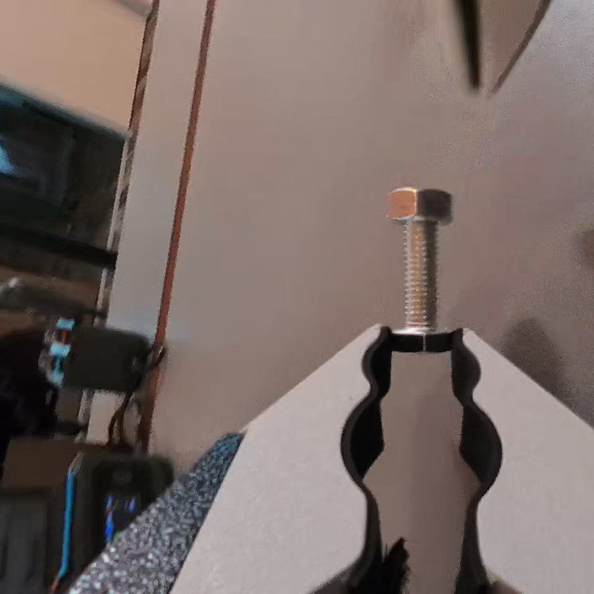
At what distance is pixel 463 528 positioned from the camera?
135mm

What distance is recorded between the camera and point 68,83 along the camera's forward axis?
13.423ft

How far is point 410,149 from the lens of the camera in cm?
20.4

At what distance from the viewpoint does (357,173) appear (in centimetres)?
23.2

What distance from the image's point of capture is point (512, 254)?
147 millimetres

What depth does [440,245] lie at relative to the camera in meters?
0.175

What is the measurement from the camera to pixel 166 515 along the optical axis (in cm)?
8.0

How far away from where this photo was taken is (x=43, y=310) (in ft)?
1.323

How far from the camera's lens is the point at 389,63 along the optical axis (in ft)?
0.761
